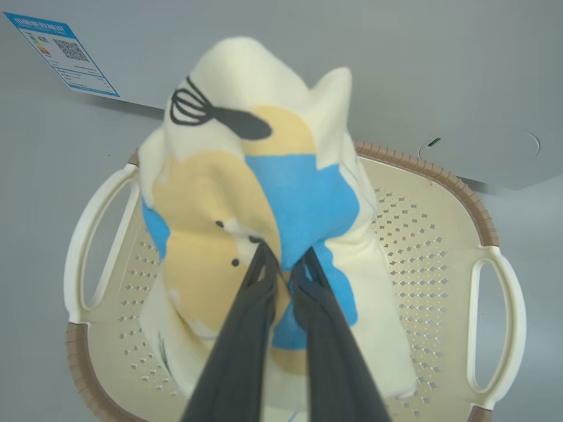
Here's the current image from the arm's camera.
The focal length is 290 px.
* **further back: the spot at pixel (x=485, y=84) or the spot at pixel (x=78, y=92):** spot at pixel (x=78, y=92)
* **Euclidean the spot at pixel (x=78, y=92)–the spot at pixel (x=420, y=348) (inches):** 19.3
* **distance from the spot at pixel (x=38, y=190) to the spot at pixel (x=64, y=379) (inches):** 8.5
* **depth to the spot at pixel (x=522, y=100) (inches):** 9.0
